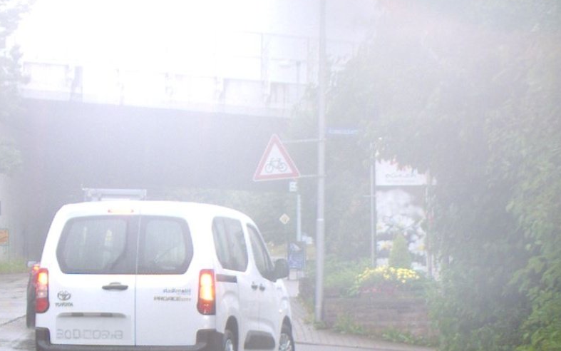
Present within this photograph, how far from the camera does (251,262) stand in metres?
21.9

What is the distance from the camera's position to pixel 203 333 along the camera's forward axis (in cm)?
2175

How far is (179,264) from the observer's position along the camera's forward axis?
21.8 meters

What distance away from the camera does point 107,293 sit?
862 inches

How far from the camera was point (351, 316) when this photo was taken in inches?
1517

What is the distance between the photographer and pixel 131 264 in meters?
21.8

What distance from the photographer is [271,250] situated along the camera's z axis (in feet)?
77.7

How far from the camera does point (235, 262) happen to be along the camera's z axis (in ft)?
71.9

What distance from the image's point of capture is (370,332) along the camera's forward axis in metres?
37.3
